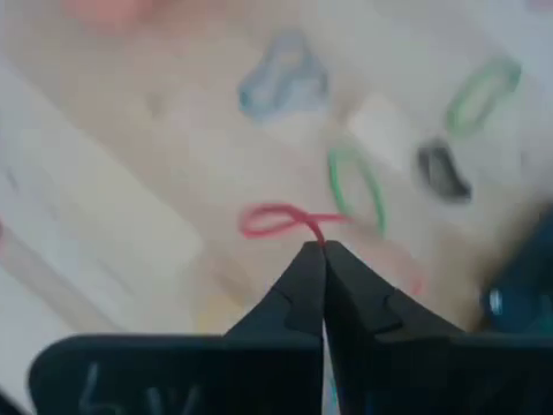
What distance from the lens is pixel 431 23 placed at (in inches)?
12.51

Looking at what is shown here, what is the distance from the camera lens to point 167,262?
0.290m

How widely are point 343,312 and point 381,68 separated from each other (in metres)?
0.285

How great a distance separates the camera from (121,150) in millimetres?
293

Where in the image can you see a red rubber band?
(280, 219)

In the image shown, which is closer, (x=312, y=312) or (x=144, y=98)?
(x=312, y=312)

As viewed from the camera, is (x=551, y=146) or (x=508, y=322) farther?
(x=551, y=146)

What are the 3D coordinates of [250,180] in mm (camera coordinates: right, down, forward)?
(-21, -22, 299)

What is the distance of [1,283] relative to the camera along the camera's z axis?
0.281 meters

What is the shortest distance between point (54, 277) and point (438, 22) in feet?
1.237

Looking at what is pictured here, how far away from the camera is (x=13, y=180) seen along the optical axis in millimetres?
286

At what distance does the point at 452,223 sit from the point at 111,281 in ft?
0.909

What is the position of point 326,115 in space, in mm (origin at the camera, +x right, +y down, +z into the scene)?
(41, -75, 306)

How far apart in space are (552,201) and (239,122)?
27.4cm

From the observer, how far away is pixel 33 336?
0.917ft

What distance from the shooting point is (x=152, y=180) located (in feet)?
0.964

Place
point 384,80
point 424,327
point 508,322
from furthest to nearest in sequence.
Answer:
point 384,80 → point 508,322 → point 424,327

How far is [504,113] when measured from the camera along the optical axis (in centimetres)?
31.6
